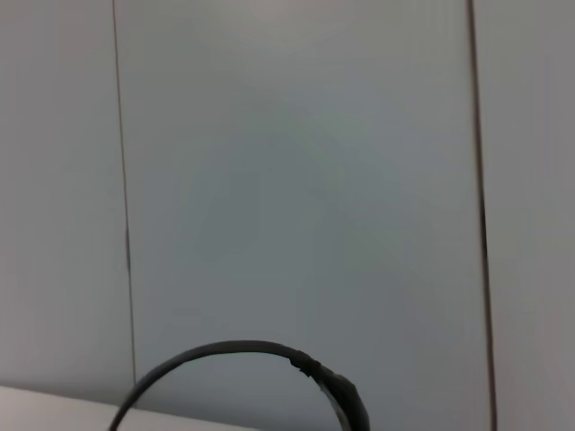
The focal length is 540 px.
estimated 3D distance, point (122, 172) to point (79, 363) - 23.8 cm.
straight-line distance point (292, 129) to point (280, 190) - 6.1 cm.
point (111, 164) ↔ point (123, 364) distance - 23.1 cm.
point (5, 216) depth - 69.3 cm.
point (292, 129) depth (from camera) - 53.2 cm.
